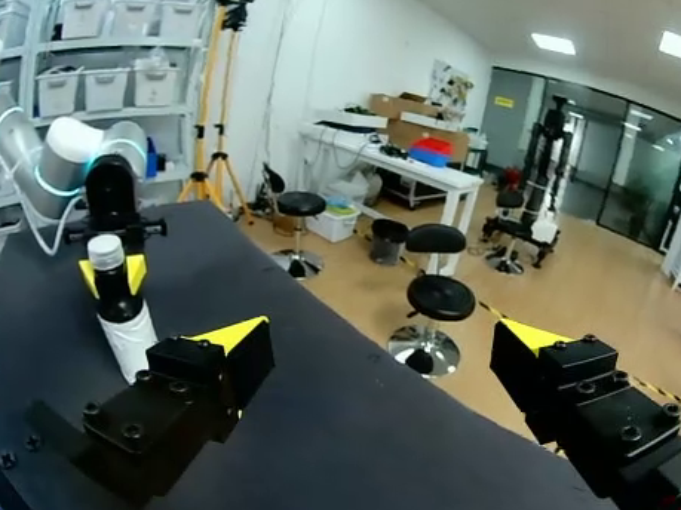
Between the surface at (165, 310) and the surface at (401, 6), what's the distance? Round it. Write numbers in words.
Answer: Thirteen feet
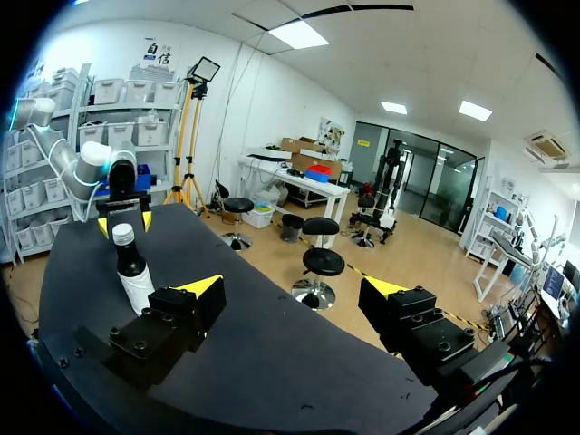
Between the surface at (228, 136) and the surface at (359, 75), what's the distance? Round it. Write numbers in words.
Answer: Eight feet
